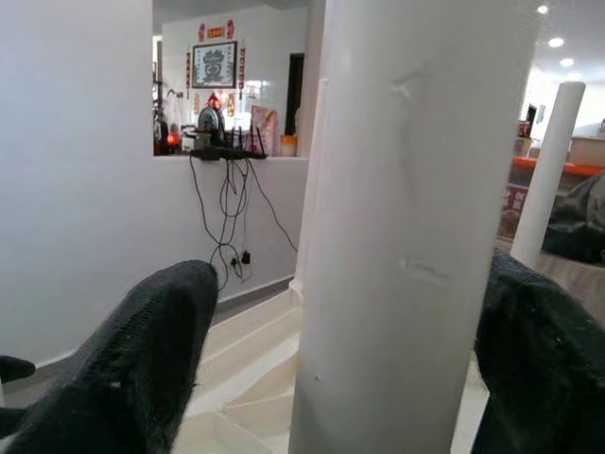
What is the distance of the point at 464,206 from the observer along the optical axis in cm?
6.2

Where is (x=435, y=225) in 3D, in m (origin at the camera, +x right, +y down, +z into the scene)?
(0.022, 0.000, 0.062)

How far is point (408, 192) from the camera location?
61mm

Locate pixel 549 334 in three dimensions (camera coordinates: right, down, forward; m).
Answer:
(0.042, 0.019, 0.065)

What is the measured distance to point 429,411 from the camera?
0.232 feet

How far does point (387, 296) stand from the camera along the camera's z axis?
6.5 cm

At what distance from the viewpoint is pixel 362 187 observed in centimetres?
6.4

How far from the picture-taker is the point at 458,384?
0.07m

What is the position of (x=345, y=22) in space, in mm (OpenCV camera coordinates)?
(7, -34, 64)

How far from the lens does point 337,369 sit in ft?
0.23

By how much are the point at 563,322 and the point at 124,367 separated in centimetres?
7.3

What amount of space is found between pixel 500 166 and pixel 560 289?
0.03 m

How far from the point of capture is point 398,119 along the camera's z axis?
0.06 meters

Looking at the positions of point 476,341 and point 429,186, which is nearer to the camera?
point 429,186

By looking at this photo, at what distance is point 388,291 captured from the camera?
65 millimetres

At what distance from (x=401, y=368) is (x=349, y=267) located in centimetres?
2.1

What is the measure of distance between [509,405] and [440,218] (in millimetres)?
42

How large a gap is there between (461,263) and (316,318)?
2.9 cm

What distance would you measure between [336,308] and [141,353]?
0.03 m
